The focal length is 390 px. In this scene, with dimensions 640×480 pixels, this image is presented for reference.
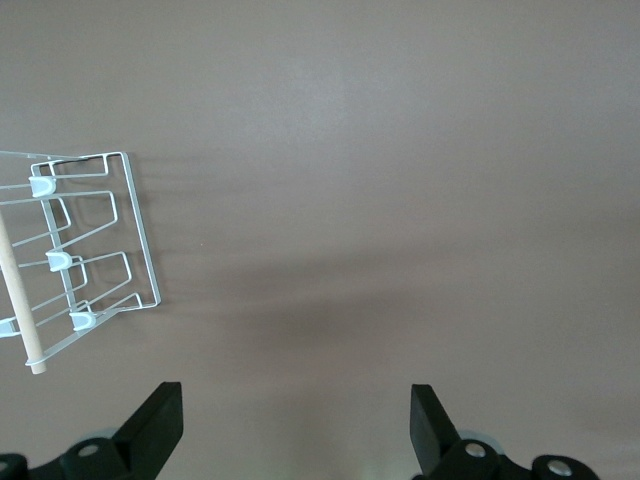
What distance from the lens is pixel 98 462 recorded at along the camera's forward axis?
0.323 feet

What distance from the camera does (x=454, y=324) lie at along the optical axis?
23.29 inches

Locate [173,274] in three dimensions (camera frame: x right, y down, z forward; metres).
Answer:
(-0.223, 0.045, 0.577)

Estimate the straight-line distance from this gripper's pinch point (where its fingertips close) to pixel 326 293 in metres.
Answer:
0.419

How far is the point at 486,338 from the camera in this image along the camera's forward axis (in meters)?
0.596

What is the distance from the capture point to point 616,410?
24.37 inches

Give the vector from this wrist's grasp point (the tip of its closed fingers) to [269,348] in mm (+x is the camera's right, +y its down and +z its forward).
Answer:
(-73, 99, 436)

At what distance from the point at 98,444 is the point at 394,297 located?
50.8cm

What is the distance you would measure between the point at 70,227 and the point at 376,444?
58.1 centimetres

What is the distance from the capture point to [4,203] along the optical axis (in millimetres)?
517

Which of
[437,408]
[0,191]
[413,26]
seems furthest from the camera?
[0,191]

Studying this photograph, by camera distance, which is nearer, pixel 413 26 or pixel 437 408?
pixel 437 408

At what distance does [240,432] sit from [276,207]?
37.3 centimetres

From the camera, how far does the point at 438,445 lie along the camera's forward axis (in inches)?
4.50

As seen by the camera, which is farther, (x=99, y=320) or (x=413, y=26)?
(x=99, y=320)

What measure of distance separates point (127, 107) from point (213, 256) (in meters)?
0.238

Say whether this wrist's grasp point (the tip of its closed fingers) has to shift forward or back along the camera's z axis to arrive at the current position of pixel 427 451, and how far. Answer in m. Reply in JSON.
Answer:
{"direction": "back", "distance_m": 0.037}

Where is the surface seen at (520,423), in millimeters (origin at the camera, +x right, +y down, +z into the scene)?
(320, 291, 624)

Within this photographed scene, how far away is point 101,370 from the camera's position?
23.95 inches

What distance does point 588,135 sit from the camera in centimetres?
53.7

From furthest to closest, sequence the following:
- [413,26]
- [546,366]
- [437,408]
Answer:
1. [546,366]
2. [413,26]
3. [437,408]

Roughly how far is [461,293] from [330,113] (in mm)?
326

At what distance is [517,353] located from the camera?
1.970ft

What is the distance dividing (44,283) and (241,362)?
31.8 centimetres

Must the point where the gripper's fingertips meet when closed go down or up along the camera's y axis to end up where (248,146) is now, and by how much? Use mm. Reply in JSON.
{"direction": "up", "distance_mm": 199}

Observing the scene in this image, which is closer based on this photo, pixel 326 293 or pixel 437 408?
pixel 437 408

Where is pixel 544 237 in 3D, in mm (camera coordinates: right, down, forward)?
(325, -10, 565)
